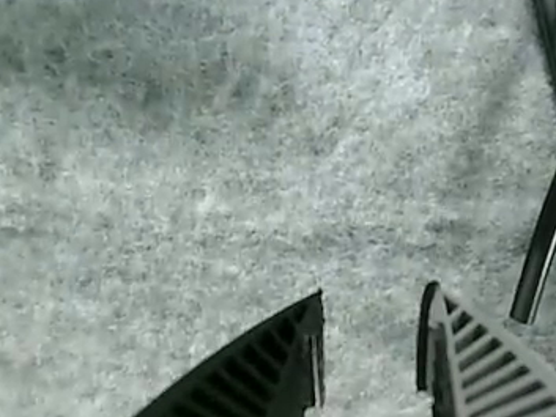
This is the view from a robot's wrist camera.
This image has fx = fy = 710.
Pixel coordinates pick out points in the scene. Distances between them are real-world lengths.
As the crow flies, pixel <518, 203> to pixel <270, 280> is sixty millimetres.
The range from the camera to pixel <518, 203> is one hundred fifty-five millimetres.
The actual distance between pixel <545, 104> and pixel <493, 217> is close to twenty-eight millimetres.
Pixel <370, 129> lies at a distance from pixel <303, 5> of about twenty-nine millimetres.
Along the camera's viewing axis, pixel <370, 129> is one hundred fifty-three millimetres out.
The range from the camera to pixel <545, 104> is one hundred forty-seven millimetres.
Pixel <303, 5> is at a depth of one hundred forty-six millimetres.
